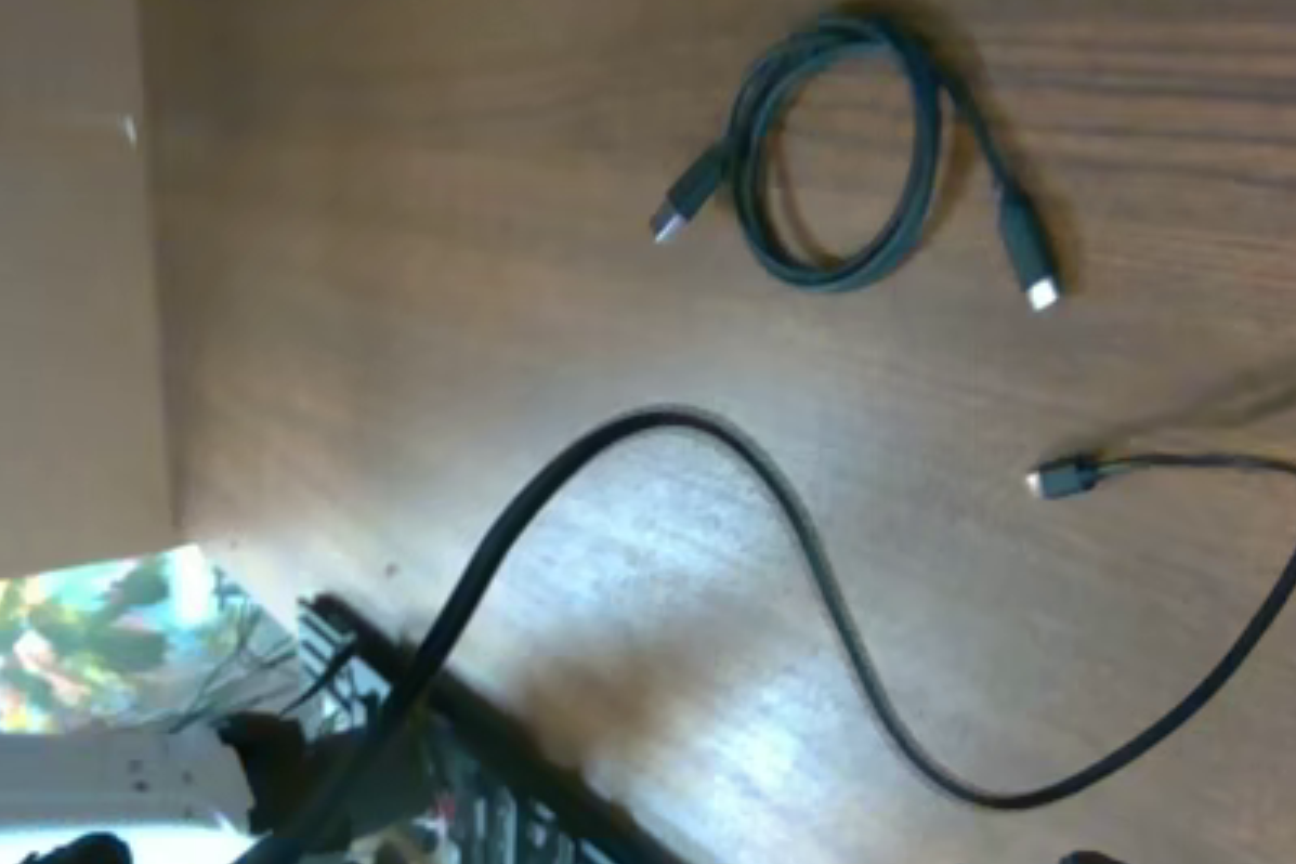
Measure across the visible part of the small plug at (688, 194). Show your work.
Real span ≈ 3.6 cm
Endpoints: (654, 229), (723, 160)
Apparent span = √((723 − 654)² + (229 − 160)²) = 98 px
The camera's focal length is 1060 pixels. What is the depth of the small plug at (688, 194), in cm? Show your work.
Distance from the camera = focal length × real span / apparent span = 1060 × 3.6 / 98 = 38.9 cm
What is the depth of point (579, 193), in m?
0.47
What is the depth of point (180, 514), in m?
1.04
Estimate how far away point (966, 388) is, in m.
0.34
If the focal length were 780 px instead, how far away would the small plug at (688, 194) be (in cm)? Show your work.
Distance from the camera = focal length × real span / apparent span = 780 × 3.6 / 98 = 28.7 cm
